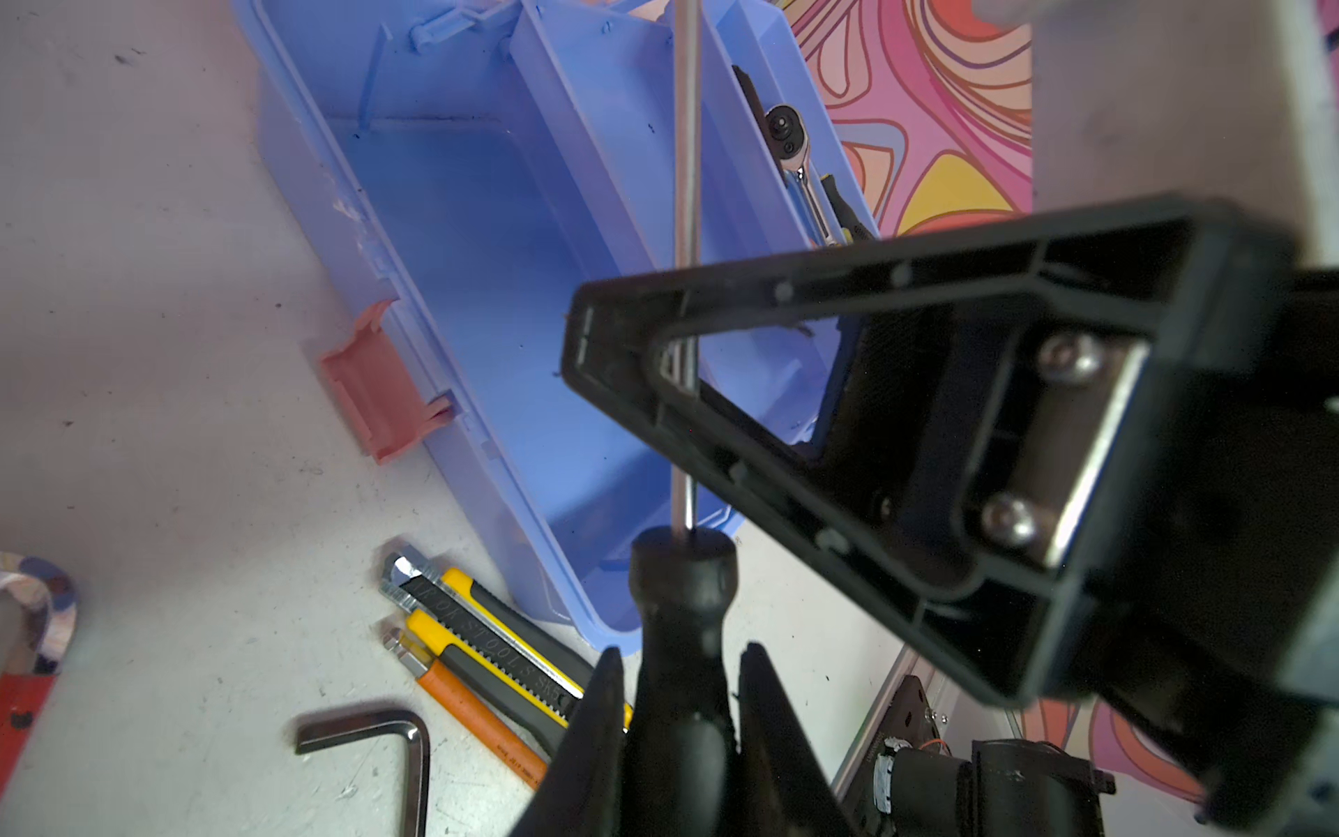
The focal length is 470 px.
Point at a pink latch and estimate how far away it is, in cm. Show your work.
Location: (379, 395)
Edge pixels: (353, 332), (417, 443)
Apparent size = sqrt((417 - 353)**2 + (443 - 332)**2) = 128 px
Real size ~ 4.9 cm
Distance from the camera = focal length * real size / apparent size = 470 * 4.9 / 128 = 18.0 cm
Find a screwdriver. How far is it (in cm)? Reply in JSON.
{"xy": [684, 181], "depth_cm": 8.1}
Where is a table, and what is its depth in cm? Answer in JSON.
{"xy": [144, 362], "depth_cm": 16.7}
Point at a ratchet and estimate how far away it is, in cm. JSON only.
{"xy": [793, 155], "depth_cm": 28.1}
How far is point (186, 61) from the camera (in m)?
0.20
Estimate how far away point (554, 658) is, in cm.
22.3
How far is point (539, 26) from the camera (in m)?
0.20
